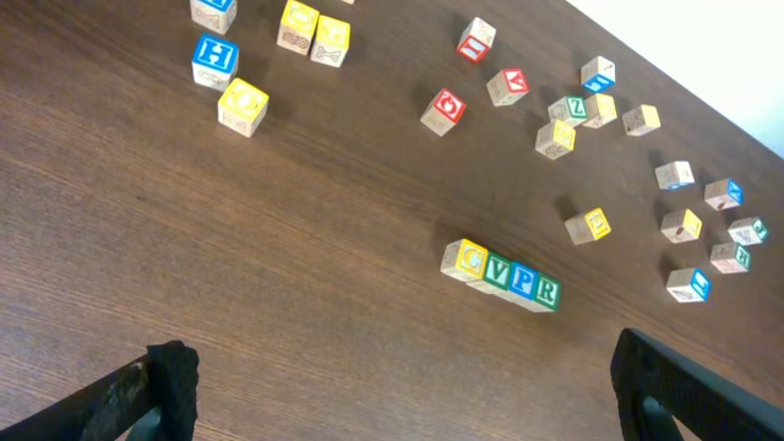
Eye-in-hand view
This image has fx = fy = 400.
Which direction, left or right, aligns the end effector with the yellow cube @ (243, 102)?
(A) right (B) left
B

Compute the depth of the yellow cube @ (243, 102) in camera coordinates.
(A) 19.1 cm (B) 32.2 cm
B

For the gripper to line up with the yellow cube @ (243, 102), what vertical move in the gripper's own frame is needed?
Up by 1.7 cm

